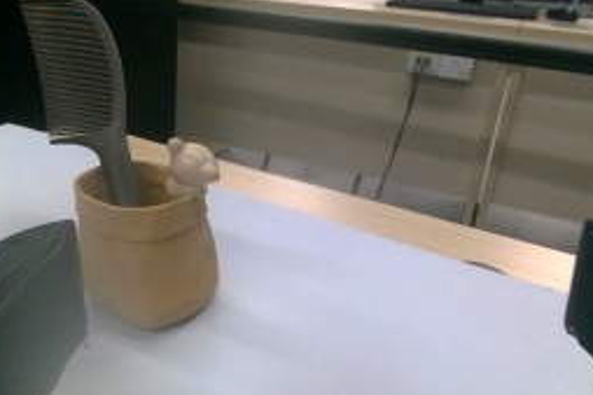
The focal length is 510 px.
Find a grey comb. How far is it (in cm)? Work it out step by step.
Pixel: (78, 64)
Opposite edges: (45, 108), (125, 91)
Apparent size = sqrt((125 - 45)^2 + (108 - 91)^2) = 82 px
Physical size ≈ 4.9 cm
Depth = focal length * physical size / apparent size = 510 * 4.9 / 82 = 30.5 cm
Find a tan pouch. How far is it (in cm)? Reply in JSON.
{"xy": [148, 244], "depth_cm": 27.1}
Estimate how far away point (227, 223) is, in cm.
41.4
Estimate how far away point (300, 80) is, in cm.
160.7
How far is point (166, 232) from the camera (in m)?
0.273
